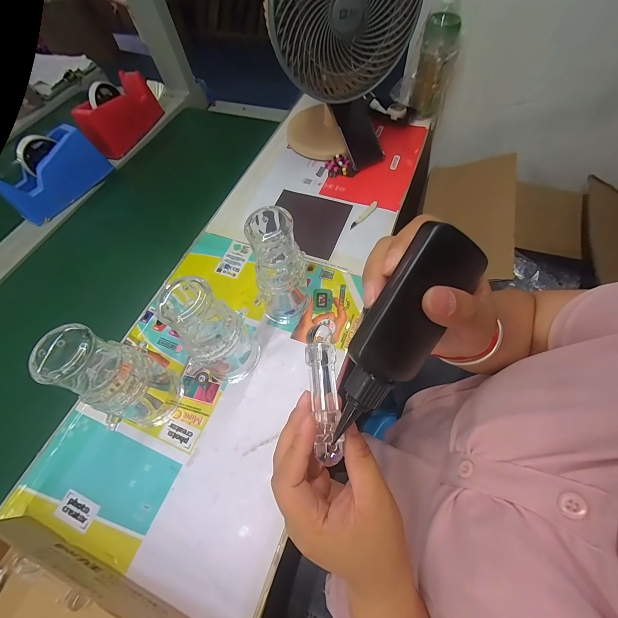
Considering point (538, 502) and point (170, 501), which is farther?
point (170, 501)

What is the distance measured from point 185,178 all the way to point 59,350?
686mm

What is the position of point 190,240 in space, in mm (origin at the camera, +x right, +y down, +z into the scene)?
(-363, -210, 872)

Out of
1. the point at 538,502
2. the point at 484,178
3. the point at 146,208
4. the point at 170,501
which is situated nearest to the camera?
the point at 538,502

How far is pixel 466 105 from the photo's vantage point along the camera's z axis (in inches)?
25.77

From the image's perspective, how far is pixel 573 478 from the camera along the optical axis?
0.616 ft

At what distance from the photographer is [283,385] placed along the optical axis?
0.397 metres

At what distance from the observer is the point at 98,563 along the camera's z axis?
1.008ft

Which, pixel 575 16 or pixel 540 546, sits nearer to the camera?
pixel 540 546

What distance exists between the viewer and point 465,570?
20.0 centimetres

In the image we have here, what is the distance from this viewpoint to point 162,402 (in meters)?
0.391

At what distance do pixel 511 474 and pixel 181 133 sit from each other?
0.974 m

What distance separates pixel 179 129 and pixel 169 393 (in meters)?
0.736

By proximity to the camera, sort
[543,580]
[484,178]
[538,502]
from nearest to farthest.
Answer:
[543,580], [538,502], [484,178]

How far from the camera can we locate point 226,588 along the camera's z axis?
0.299m

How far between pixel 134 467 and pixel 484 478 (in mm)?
391

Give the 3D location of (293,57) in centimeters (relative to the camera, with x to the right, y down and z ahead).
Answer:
(-2.3, -38.3, 43.6)

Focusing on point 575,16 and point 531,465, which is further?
point 575,16

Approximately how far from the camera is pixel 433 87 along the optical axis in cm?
60.2

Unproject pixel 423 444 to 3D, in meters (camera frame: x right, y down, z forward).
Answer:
(0.151, 0.179, 0.378)

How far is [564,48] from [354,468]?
29.97 inches

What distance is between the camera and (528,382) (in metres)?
0.249

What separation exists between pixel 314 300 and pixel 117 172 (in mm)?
592
